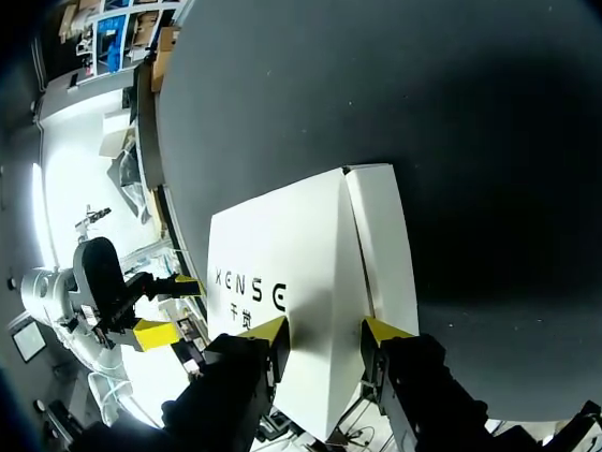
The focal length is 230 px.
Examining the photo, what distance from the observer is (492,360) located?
0.287ft

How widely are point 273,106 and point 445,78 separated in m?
0.138

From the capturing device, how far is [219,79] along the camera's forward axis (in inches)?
9.18

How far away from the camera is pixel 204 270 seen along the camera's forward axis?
1.850ft

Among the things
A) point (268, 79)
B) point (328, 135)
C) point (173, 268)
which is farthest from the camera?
point (173, 268)

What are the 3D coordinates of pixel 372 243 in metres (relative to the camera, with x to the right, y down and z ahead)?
(0.034, 0.008, 0.102)

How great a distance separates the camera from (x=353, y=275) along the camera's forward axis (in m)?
0.104

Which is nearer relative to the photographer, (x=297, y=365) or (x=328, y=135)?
(x=297, y=365)

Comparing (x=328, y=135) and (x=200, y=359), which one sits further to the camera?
(x=200, y=359)

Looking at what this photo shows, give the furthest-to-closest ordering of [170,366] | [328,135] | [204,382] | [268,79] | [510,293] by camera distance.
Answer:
[170,366] > [268,79] > [328,135] > [510,293] > [204,382]

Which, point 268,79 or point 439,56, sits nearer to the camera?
point 439,56

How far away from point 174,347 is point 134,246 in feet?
4.894

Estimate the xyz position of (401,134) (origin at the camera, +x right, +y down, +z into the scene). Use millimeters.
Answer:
(53, -49, 105)

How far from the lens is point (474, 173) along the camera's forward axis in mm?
82

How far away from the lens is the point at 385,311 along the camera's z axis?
104 millimetres

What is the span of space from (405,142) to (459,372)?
16.4cm

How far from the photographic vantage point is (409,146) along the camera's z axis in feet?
0.341

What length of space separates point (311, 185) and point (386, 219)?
0.140 ft

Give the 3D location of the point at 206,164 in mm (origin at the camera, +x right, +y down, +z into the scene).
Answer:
(-150, -96, 325)

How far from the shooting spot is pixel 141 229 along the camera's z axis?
245.8 centimetres

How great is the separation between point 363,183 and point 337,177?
12 mm

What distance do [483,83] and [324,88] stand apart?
0.100 meters

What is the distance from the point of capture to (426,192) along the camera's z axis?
10.5 centimetres
